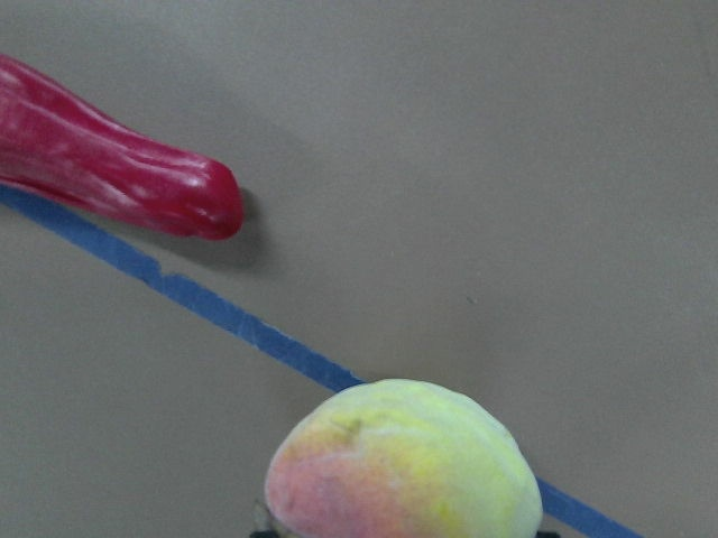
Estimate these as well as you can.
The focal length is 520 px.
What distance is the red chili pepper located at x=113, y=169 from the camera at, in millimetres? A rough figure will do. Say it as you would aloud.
one hundred fifty-seven millimetres

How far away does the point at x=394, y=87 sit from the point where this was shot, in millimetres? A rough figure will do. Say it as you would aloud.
one hundred seventy-nine millimetres

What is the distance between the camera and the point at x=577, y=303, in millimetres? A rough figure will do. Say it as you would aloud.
one hundred eighty-four millimetres

